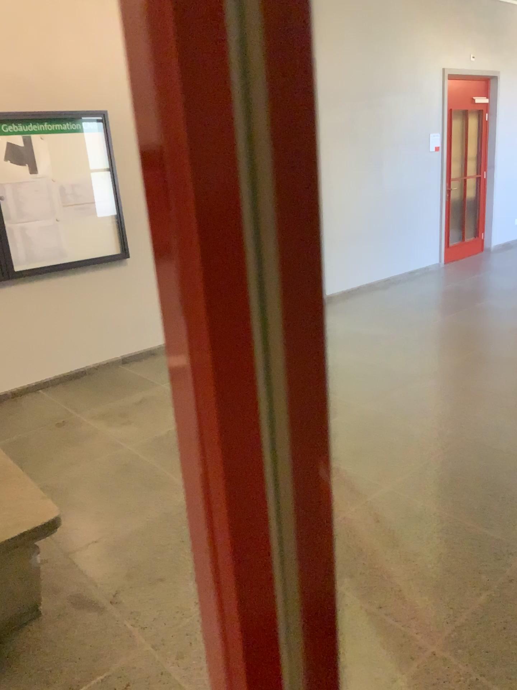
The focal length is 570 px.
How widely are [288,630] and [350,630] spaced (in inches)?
69.2

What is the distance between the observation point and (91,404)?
4051mm

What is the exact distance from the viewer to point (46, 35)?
4.07 meters

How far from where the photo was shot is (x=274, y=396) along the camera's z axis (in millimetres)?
265

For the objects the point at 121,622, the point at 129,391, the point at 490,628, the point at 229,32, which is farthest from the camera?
the point at 129,391

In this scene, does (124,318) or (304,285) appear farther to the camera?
(124,318)

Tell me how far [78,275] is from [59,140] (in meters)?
1.00

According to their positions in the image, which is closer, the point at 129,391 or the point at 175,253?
the point at 175,253

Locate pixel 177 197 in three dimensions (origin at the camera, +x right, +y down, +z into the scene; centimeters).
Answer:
(-4, -7, 27)

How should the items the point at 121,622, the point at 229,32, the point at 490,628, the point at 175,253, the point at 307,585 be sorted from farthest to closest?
the point at 121,622, the point at 490,628, the point at 175,253, the point at 307,585, the point at 229,32

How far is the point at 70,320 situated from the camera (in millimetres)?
4520

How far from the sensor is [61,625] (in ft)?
6.84

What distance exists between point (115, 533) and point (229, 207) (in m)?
2.61

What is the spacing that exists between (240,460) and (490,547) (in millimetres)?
2305

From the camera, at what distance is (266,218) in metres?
0.24

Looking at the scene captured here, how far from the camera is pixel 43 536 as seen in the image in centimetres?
200

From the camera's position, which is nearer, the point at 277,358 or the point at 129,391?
the point at 277,358

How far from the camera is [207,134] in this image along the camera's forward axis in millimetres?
219

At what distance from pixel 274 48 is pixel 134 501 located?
2.83 metres

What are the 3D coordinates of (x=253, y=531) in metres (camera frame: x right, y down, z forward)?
(0.00, 0.09, 0.27)

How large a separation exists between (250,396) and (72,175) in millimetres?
4504

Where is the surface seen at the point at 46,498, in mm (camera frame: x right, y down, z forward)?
(-794, 605, 2152)

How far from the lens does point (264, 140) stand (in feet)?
0.76
